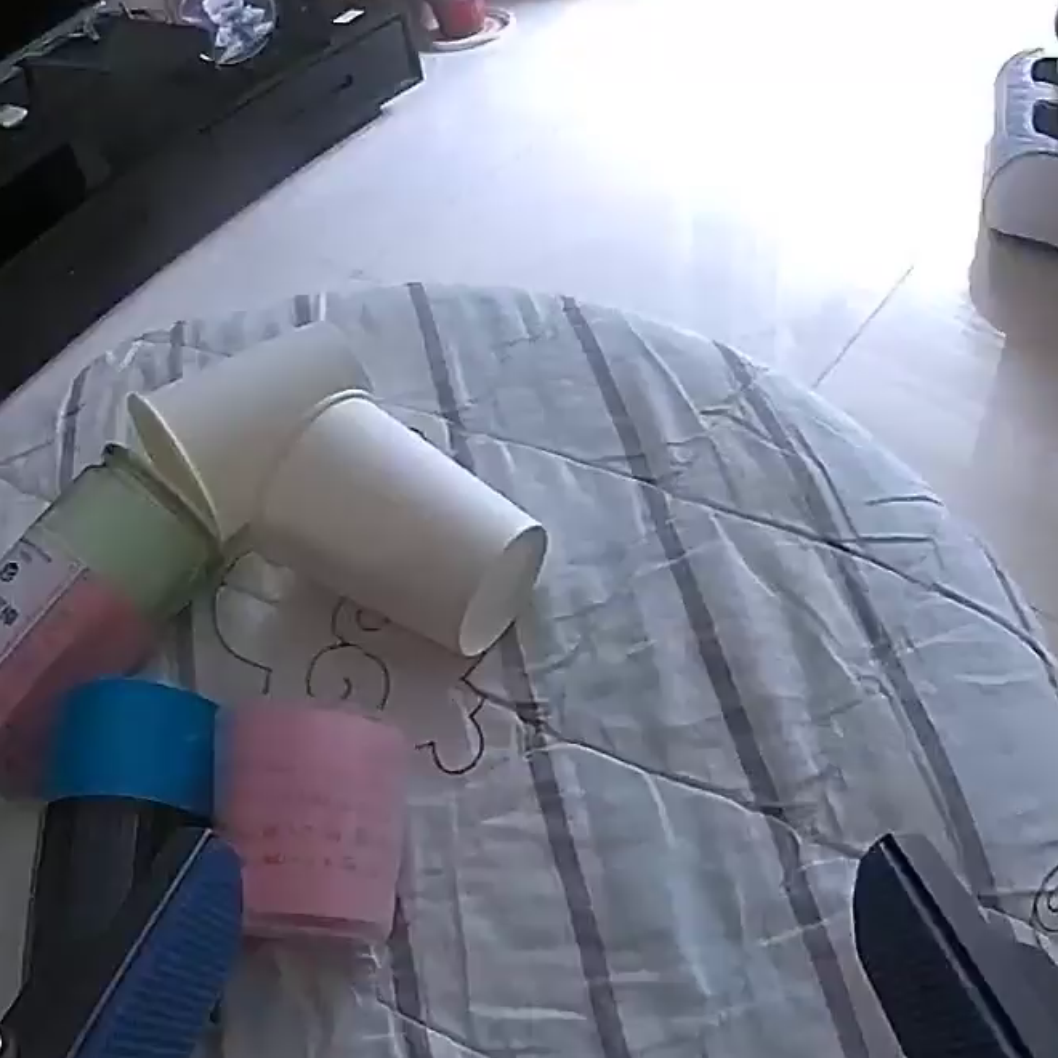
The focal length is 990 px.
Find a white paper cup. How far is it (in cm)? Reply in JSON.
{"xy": [369, 510], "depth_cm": 33.2}
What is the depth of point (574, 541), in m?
0.384
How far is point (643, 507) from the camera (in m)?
0.388
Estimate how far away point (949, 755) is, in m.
0.314
